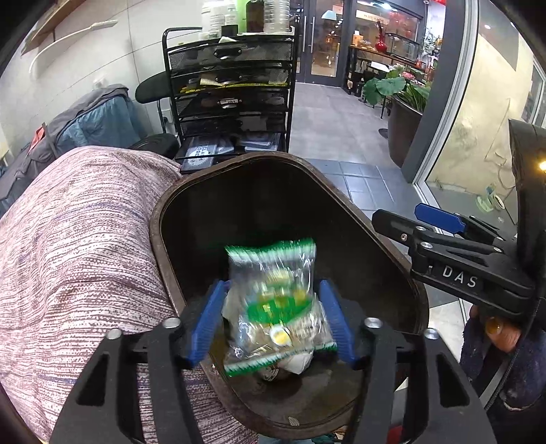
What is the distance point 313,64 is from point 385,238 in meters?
4.16

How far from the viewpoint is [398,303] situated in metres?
0.19

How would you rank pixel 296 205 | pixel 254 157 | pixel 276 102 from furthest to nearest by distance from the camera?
pixel 276 102 → pixel 296 205 → pixel 254 157

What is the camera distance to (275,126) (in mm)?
580

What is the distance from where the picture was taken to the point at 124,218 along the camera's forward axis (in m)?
0.16

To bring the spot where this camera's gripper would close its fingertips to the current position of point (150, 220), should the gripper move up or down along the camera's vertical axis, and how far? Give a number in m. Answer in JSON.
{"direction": "up", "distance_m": 0.044}

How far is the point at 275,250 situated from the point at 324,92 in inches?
145.44

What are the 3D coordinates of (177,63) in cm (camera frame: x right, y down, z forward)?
(-25.8, -44.2, 38.2)

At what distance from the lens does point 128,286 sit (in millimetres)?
126

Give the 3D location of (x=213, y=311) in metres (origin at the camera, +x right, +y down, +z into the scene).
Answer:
(-0.028, 0.038, 0.089)

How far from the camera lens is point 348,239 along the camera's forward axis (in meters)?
0.24

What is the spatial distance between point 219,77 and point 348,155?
56.51 inches

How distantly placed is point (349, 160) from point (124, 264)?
5.597 ft

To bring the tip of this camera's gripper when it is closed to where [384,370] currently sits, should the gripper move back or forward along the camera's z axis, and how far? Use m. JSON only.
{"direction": "back", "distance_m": 0.083}

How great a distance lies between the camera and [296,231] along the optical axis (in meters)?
0.34

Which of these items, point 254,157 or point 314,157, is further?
point 314,157

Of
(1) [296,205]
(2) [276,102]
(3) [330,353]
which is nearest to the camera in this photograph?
(1) [296,205]

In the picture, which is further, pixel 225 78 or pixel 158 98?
pixel 158 98

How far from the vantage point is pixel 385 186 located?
126.5 centimetres

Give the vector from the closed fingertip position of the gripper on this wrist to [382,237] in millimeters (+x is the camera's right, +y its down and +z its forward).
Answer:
(116, -26, 72)

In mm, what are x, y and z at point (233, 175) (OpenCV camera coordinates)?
(-54, -72, 269)

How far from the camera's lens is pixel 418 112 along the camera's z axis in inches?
43.80

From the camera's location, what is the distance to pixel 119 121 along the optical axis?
0.67 m

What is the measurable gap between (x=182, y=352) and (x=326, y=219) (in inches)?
9.27

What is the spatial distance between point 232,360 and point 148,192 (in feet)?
0.71

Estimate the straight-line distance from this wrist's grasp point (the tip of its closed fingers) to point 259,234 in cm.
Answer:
25.0

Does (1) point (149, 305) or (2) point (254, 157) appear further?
(2) point (254, 157)
